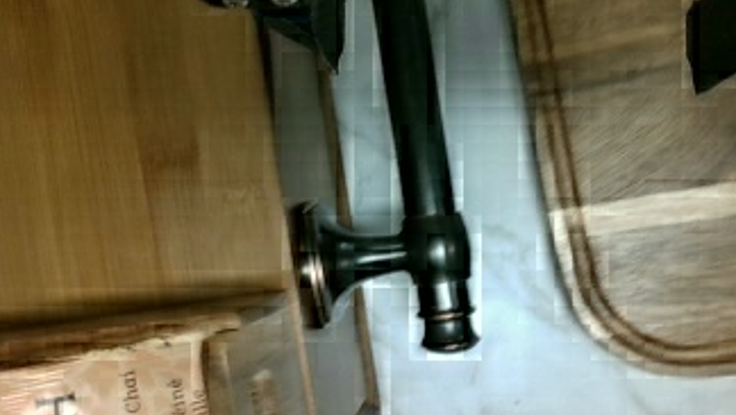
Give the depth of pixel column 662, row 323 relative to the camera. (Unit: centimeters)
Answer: 33.0 centimeters.
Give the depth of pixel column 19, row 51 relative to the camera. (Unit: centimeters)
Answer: 25.7 centimeters.
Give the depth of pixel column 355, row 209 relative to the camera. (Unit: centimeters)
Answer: 36.5 centimeters.
